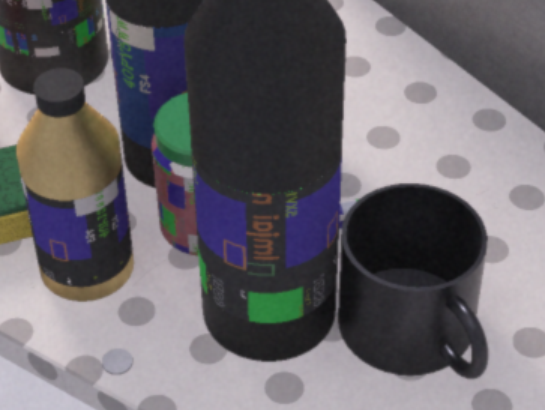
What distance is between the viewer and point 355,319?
0.875 metres

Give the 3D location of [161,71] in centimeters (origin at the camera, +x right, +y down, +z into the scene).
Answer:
(-7.3, -8.8, 91.7)

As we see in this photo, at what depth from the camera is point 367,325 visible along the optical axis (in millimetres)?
867

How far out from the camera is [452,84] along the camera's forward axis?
1.075 metres

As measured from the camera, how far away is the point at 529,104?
1.021m

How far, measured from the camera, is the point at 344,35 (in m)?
0.753

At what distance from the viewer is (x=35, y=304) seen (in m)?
0.929

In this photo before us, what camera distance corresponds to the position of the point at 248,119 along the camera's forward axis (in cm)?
74.2

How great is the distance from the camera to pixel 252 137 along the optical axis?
0.752 metres
